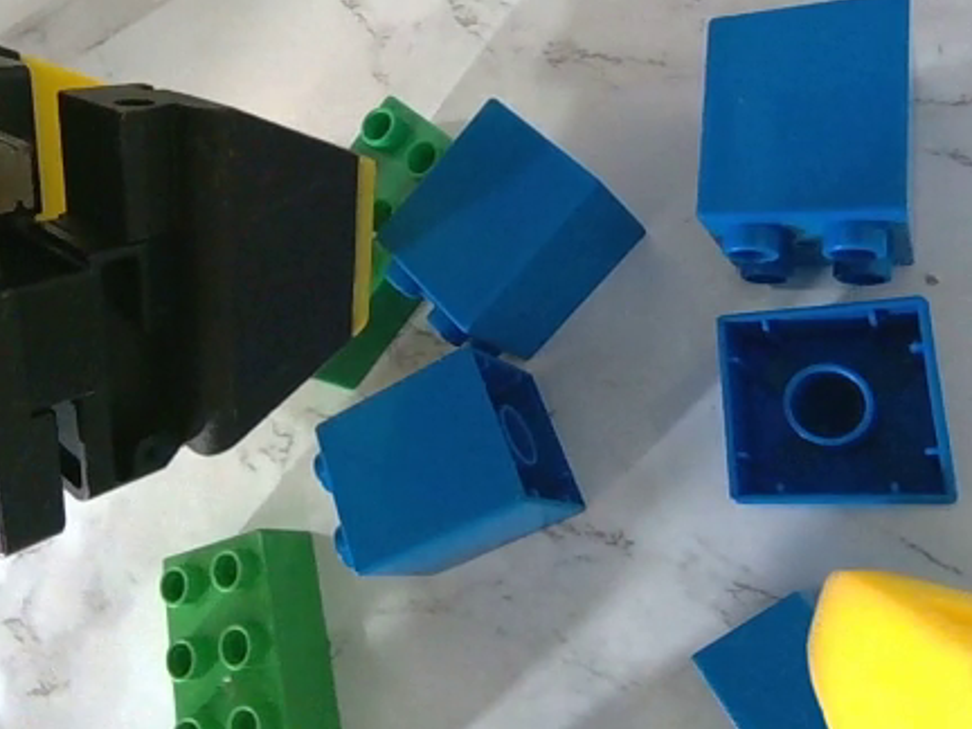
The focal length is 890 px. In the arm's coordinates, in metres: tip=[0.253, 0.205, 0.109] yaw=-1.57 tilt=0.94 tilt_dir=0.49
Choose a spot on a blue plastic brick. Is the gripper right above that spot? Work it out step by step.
Blue plastic brick: at (806, 84)
Where the gripper would land: (652, 613)
Offset right in the picture ≈ 0.045 m
Offset up in the picture ≈ 0.083 m
Picture right, in the arm's axes = (cos(yaw), sin(yaw)) = (cos(-1.57), sin(-1.57)) = (0.001, -1.000)
Picture up, in the arm's axes = (-sin(yaw), cos(yaw)) = (1.000, 0.001)
Move = offset right · picture right + offset up · picture up = 0.045 · (0.001, -1.000) + 0.083 · (1.000, 0.001) = (0.083, -0.045) m
Target = tip + move = (0.253, 0.205) + (0.083, -0.045) = (0.336, 0.160) m
Length of the move = √(0.083² + (-0.045)²) = 0.094 m
Lined up (within 0.02 m)? 0.094 ≥ 0.02, so no
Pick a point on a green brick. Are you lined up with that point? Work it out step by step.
Green brick: at (255, 705)
Where the gripper would land: (652, 613)
Offset right in the picture ≈ -0.078 m
Offset up in the picture ≈ -0.019 m
Picture right, in the arm's axes = (cos(yaw), sin(yaw)) = (cos(-1.57), sin(-1.57)) = (0.001, -1.000)
Picture up, in the arm's axes = (-sin(yaw), cos(yaw)) = (1.000, 0.001)
Move = offset right · picture right + offset up · picture up = -0.078 · (0.001, -1.000) + (-0.019) · (1.000, 0.001) = (-0.019, 0.078) m
Target = tip + move = (0.253, 0.205) + (-0.019, 0.078) = (0.234, 0.283) m
Length of the move = √((-0.019)² + 0.078²) = 0.080 m
Lined up (within 0.02 m)? 0.080 ≥ 0.02, so no
